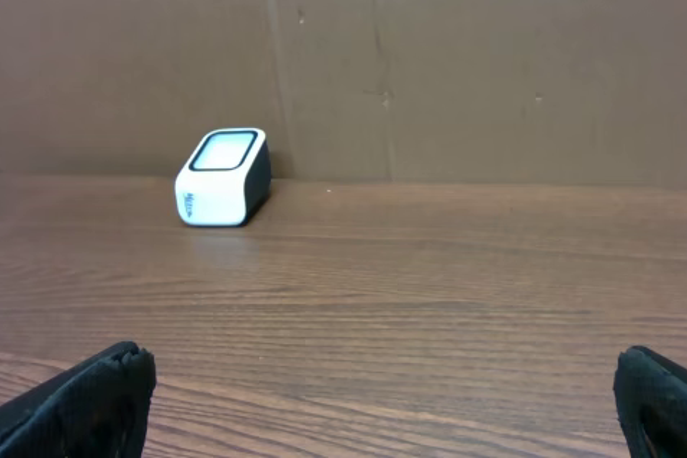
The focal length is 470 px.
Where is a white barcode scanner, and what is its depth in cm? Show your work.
Pixel: (222, 179)
Opposite edges: (177, 177), (270, 177)
Size in pixels = 270 − 177 = 93 px
Real size ≈ 11.1 cm
Depth = focal length × real size / size in pixels = 470 × 11.1 / 93 = 56.1 cm
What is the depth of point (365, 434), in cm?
29.4
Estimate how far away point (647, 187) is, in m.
0.579
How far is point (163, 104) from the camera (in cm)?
71.0
